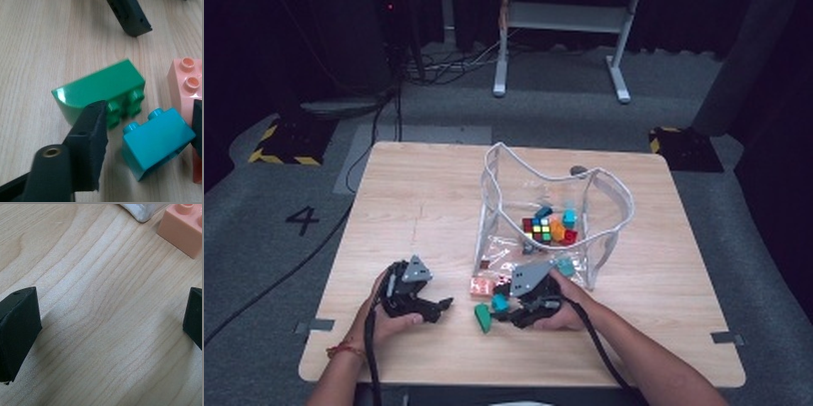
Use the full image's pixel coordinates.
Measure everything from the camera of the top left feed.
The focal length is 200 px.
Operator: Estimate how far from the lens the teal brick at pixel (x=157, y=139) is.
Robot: Its depth is about 92 mm.
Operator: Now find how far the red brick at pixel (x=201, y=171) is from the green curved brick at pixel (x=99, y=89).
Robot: Roughly 73 mm in a straight line.
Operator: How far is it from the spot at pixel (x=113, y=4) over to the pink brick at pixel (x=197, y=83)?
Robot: Just about 88 mm.
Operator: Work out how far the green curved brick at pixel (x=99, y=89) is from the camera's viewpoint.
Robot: The depth is 109 mm.
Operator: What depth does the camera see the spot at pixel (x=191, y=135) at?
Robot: The spot at pixel (x=191, y=135) sits about 78 mm away.
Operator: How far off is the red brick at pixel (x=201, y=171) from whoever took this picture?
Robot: Estimated at 103 mm.
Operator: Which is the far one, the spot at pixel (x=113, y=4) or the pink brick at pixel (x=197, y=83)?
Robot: Farther: the spot at pixel (x=113, y=4)
